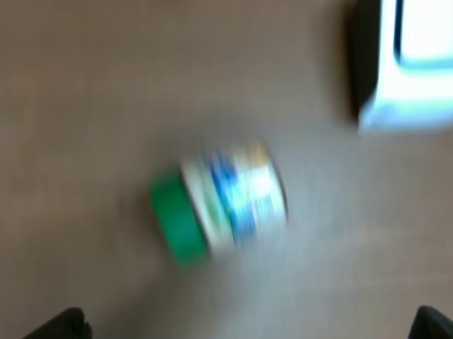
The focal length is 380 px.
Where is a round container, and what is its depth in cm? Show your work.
Pixel: (218, 201)
Edge pixels: (159, 221), (280, 181)
Span in the image = sqrt((280 - 159)^2 + (221 - 181)^2) = 127 px
Real span ≈ 8.6 cm
Depth = focal length * real span / span in the image = 380 * 8.6 / 127 = 25.7 cm
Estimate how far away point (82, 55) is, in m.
0.324
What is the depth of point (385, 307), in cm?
31.9
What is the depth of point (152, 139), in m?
0.320
